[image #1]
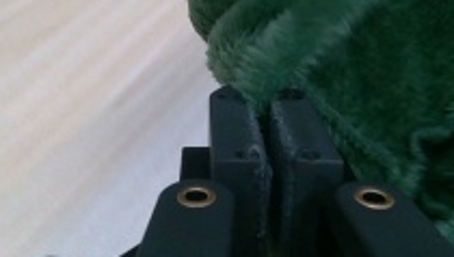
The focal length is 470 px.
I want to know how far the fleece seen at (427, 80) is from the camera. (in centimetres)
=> It's about 15.5 centimeters away.
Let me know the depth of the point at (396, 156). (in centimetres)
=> It's about 15.4 centimeters away.
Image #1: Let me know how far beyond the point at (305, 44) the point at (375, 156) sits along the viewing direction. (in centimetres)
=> I'd say 5.5 centimeters.
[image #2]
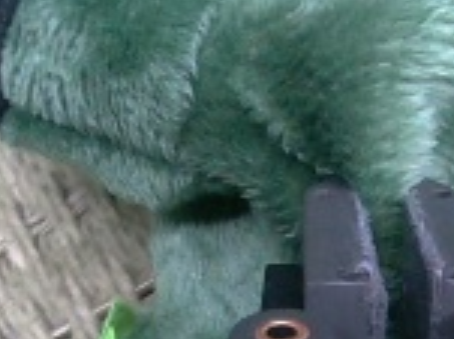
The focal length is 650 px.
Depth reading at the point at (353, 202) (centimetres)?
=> The point at (353, 202) sits about 9.6 centimeters away.
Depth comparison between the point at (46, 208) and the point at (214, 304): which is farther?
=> The point at (46, 208).
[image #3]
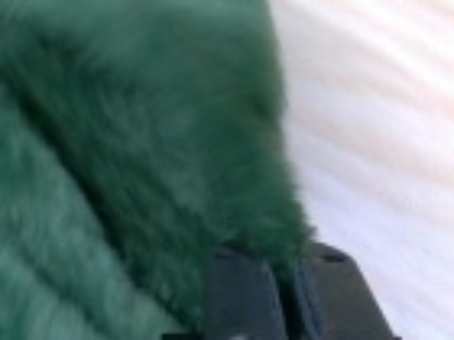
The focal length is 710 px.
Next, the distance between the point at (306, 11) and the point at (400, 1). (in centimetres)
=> Somewhere around 2.8 centimeters.
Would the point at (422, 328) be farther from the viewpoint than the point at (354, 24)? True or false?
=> False
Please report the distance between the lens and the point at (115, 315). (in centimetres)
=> The camera is 14.7 centimeters from the point at (115, 315).
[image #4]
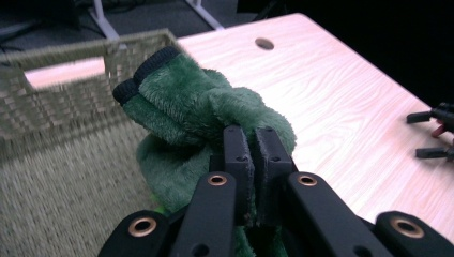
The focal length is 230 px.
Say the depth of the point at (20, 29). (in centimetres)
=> That's 129.9 centimeters.
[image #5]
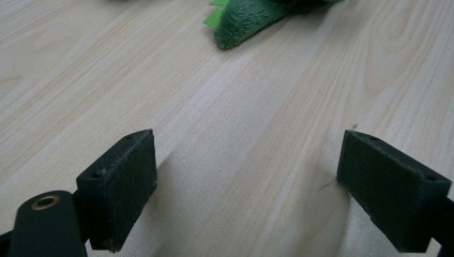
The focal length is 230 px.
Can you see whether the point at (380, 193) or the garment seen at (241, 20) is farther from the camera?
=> The garment seen at (241, 20), I'd say.
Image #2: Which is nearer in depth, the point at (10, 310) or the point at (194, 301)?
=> The point at (194, 301), I think.
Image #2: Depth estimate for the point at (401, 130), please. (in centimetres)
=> Approximately 9.8 centimeters.
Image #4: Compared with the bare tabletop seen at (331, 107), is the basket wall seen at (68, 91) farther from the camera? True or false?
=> False
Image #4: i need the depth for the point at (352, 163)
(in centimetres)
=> Depth: 40.6 centimeters.
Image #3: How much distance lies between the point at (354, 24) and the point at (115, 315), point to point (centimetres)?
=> 11.6 centimeters or so.
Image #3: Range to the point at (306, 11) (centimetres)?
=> Roughly 21.8 centimeters.
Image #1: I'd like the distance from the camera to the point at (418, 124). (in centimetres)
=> Its depth is about 15.3 centimeters.
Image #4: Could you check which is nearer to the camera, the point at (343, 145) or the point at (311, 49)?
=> That would be the point at (343, 145).
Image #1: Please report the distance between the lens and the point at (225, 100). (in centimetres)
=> Looks like 9.5 centimeters.
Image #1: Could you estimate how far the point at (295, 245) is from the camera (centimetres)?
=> That's 8.0 centimeters.
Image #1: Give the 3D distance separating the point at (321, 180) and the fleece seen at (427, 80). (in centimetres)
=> Roughly 9.6 centimeters.
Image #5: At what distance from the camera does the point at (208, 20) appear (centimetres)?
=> The depth is 14.5 centimeters.
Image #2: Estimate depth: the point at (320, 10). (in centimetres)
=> The camera is 11.8 centimeters from the point at (320, 10).
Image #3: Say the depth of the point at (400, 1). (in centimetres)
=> About 21.7 centimeters.
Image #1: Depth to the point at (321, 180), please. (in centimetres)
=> It's roughly 7.7 centimeters from the lens.
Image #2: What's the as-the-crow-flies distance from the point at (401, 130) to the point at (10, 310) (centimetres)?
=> About 10.8 centimeters.
